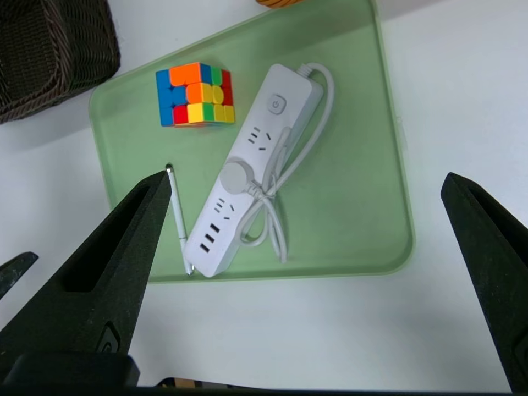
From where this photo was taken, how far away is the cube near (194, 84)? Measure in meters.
0.343 meters.
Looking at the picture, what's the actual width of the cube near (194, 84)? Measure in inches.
3.0 inches.
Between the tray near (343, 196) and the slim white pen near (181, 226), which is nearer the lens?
The tray.
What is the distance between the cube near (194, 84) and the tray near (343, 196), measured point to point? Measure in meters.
0.181 meters.
